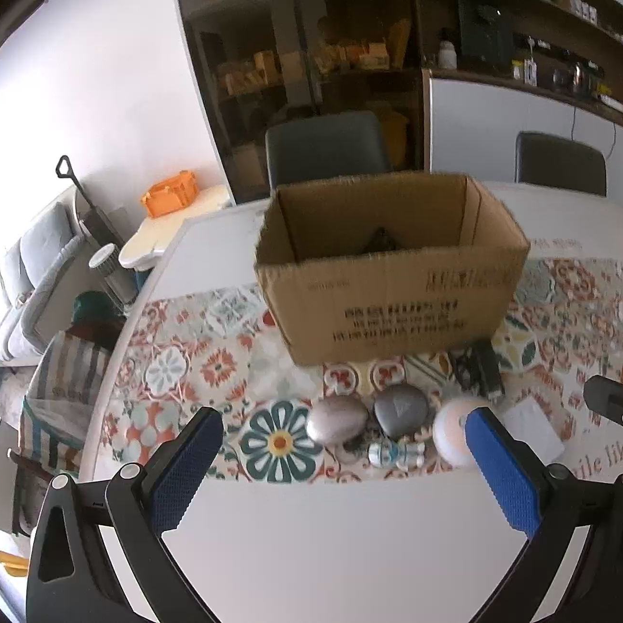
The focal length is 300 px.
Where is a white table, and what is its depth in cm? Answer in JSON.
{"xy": [347, 541], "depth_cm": 21.5}
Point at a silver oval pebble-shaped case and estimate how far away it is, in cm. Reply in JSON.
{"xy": [338, 426], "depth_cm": 26.4}
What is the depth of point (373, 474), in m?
0.254
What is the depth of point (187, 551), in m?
0.207
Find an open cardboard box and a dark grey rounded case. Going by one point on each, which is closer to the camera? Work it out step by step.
Open cardboard box: at (386, 268), depth ≈ 21.8 cm
Dark grey rounded case: at (401, 416), depth ≈ 26.2 cm
Compare the depths: 21.8 < 26.2
Closer to the camera: open cardboard box
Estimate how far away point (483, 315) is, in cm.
26.8
